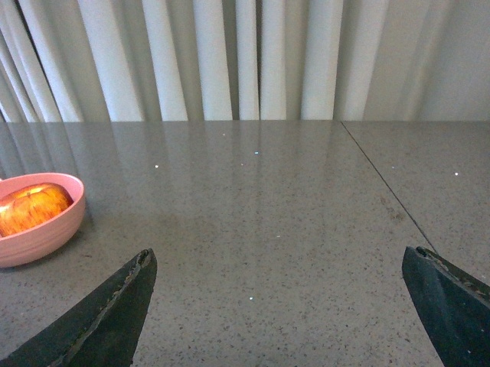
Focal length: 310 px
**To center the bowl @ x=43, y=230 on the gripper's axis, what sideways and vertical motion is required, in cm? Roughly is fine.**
Left 20 cm; down 11 cm

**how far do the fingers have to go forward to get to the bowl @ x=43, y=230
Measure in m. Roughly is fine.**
0.15 m

